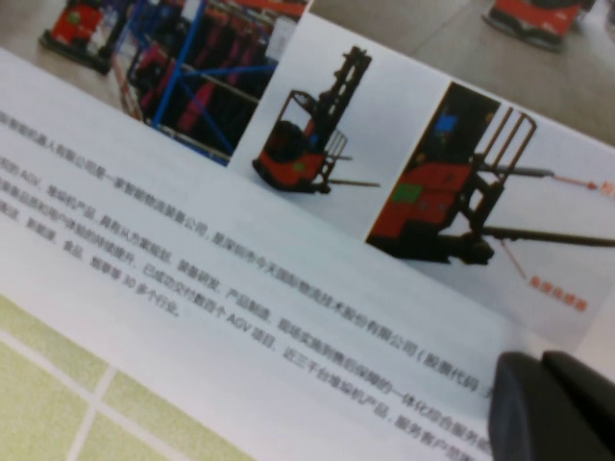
- camera to the spot at pixel [481, 253] distance pls
Answer in millimetres. Answer in a sentence.
- I'd say 129 mm.
- If I'm looking through this camera, how far away is the spot at pixel [475, 145], in millimetres? Tell me briefly.
- Looks like 130 mm.
- What is the distance between the camera and the spot at pixel [78, 304], in millimetres? Answer in a sentence.
- I'd say 150 mm.
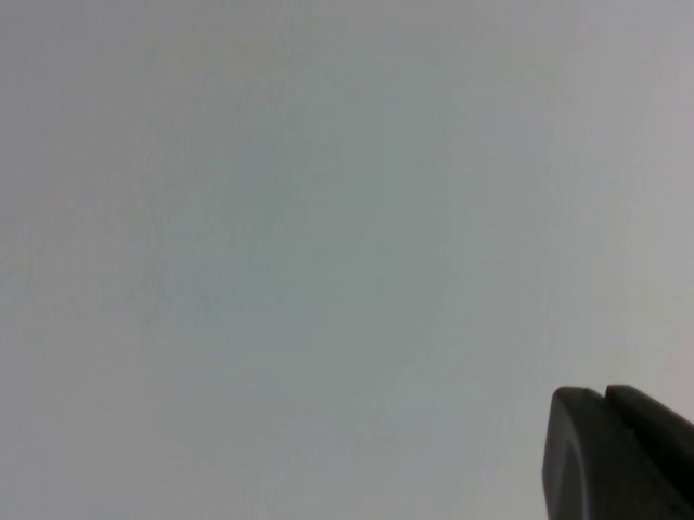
- camera to the spot at pixel [256, 408] distance pls
Answer in millimetres. Answer in a sentence.
- I'd say 445 mm.
- If I'm looking through this camera, how far away is the spot at pixel [142, 423], in millimetres? Tell me briefly.
- Looks like 445 mm.
- What is the distance between the camera and the spot at pixel [339, 364], in millimetres? Answer in a sentence.
- I'd say 441 mm.
